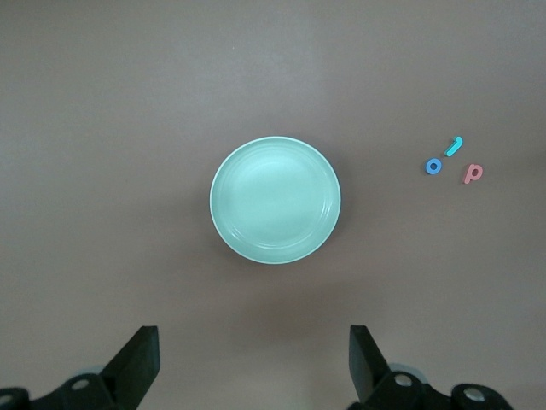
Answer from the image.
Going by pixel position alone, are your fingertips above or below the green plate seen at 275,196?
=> In the camera image, the fingertips are below the green plate seen at 275,196.
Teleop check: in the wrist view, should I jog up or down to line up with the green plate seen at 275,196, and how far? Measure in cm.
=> It's 5.1 cm up.
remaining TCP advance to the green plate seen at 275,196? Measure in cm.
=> About 36.1 cm along the axis.
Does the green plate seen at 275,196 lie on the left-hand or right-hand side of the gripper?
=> From what I can see, right.
